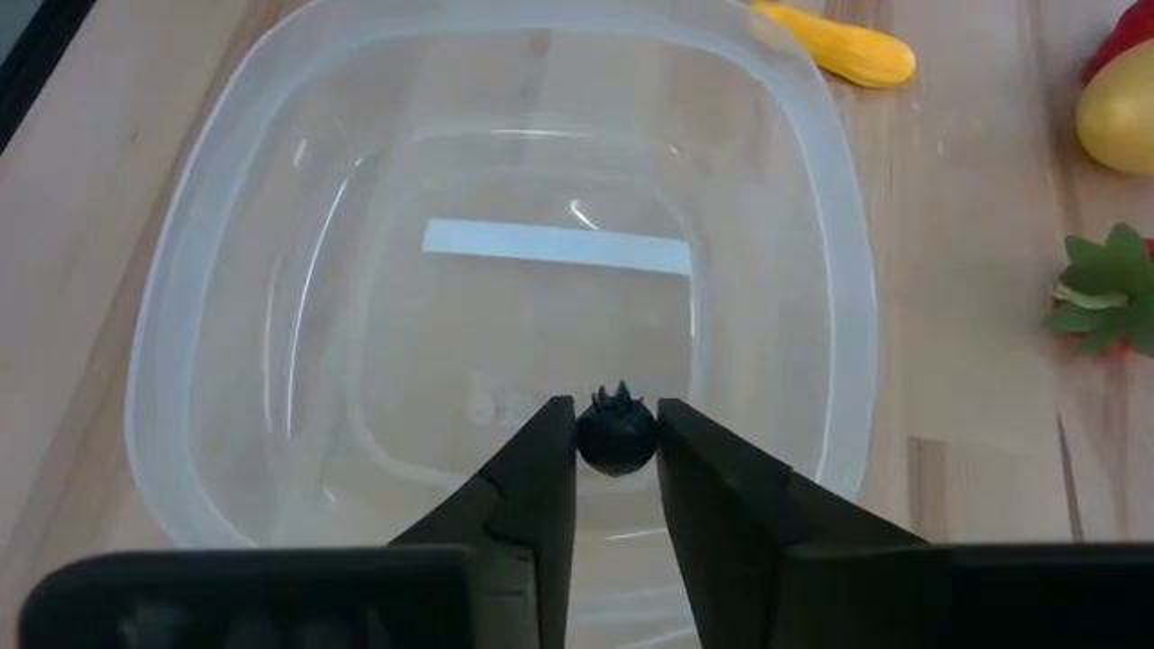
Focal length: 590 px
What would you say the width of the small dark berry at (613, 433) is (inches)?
I'd put it at 0.6in.
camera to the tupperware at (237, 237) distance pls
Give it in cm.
Its depth is about 19.8cm.
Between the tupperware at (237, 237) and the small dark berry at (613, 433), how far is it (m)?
roughly 0.160m
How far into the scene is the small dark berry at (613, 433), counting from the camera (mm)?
104mm.
